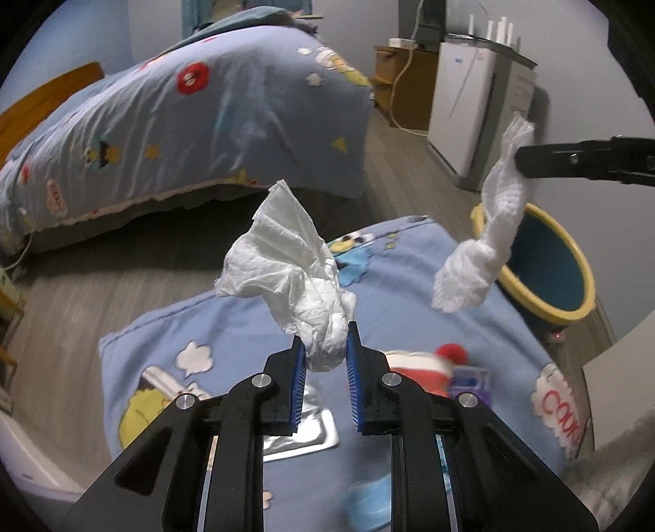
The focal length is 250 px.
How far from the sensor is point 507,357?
219 mm

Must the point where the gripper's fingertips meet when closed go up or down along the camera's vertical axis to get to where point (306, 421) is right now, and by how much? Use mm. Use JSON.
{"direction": "down", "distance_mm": 102}

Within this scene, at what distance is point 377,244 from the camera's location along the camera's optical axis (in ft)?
1.03

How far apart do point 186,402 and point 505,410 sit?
279 millimetres

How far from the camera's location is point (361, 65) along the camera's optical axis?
1.94 meters

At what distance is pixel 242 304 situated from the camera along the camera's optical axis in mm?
273

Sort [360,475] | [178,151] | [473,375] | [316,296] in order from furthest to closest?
[178,151] > [473,375] > [360,475] > [316,296]

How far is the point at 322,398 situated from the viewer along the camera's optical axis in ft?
0.70

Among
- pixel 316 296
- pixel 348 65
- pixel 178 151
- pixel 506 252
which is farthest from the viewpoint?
pixel 178 151

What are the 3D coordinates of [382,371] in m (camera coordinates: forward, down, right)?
(0.083, 0.036, 0.019)

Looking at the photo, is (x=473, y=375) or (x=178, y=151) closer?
(x=473, y=375)

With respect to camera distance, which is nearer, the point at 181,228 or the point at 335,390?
the point at 335,390

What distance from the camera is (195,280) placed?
0.58 m

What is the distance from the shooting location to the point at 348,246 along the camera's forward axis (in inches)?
12.53

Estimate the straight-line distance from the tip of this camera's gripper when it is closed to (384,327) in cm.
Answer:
14.3

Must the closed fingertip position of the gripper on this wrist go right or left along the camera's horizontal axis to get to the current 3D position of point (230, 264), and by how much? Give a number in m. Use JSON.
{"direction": "left", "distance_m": 0.044}

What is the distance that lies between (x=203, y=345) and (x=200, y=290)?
37.0cm

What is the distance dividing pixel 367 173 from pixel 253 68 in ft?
2.02

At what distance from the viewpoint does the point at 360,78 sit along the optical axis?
14.58 inches

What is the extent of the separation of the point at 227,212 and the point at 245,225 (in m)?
0.10

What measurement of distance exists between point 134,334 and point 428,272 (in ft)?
1.23

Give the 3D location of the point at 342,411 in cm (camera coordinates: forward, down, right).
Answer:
(20.7, 12.9, 1.3)

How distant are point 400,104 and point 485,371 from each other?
4.584 ft

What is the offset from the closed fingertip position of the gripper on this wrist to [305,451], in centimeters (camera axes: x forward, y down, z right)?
(5.1, 12.6, -2.0)

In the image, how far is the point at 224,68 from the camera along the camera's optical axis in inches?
13.24

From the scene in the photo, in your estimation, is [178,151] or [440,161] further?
[440,161]

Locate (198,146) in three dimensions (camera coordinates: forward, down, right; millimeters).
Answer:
(421, -255, -265)
